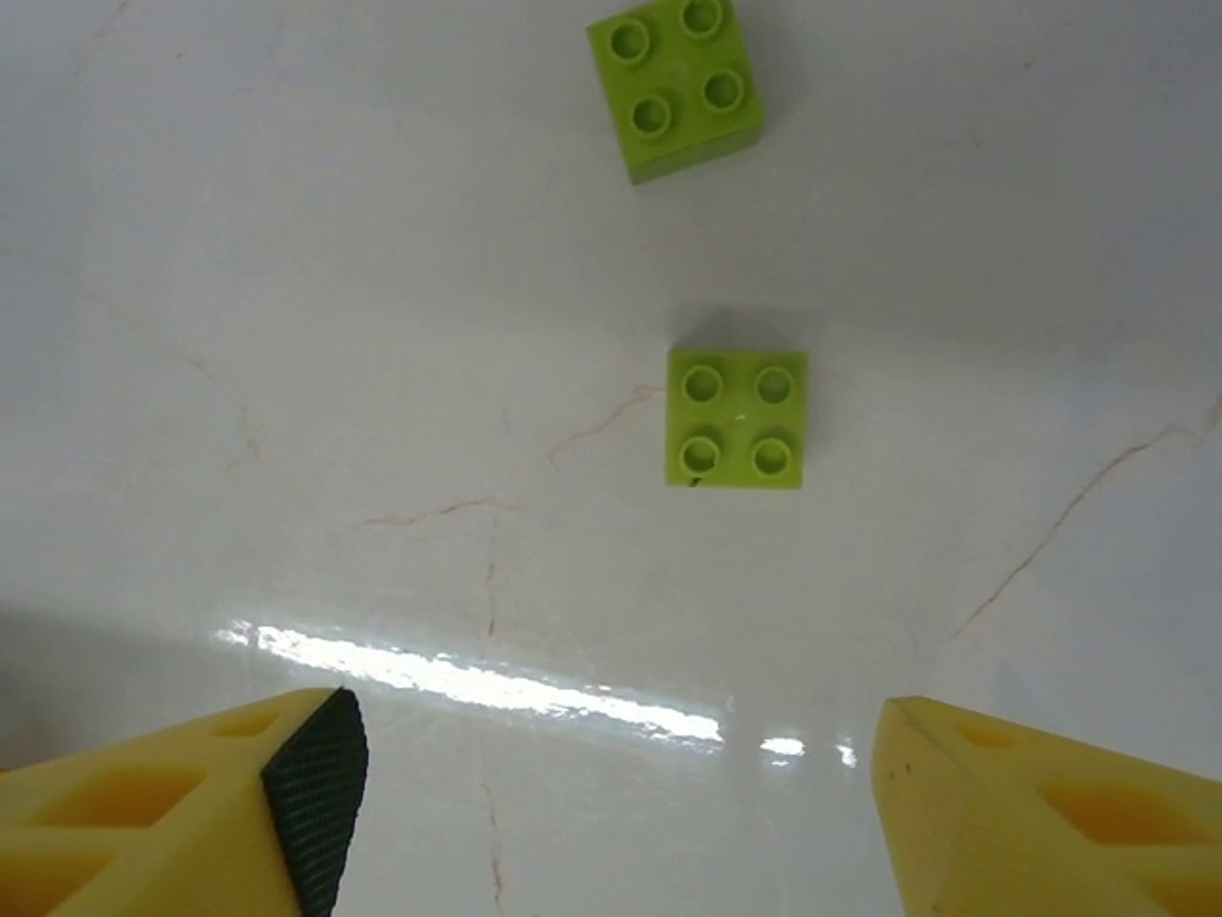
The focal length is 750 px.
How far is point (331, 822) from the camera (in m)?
0.09
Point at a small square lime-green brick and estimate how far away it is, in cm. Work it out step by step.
Position in the image: (673, 62)
Endpoints: (607, 104), (749, 63)
Size in pixels = sqrt((749 - 607)^2 + (104 - 63)^2) = 148 px
Real size: about 3.2 cm
Depth = focal length * real size / size in pixels = 750 * 3.2 / 148 = 16.2 cm
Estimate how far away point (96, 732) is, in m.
0.22
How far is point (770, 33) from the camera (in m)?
0.18
